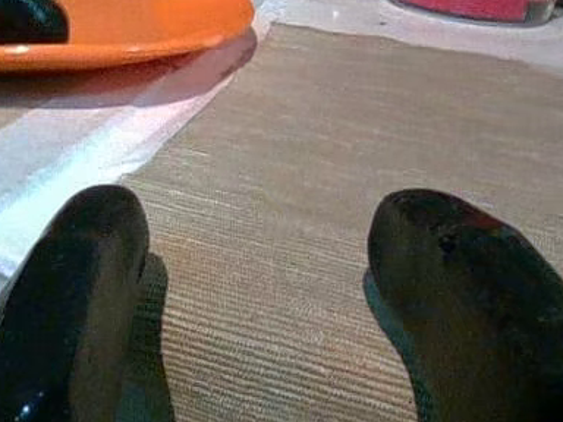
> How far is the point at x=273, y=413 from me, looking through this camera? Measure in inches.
4.1 inches
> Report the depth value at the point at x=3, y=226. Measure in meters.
0.121 meters
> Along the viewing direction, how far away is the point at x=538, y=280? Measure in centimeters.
7.5 centimeters
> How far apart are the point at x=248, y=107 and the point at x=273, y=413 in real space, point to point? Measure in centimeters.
11.5 centimeters
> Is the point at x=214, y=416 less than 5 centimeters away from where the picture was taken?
no
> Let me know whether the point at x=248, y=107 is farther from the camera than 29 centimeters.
no
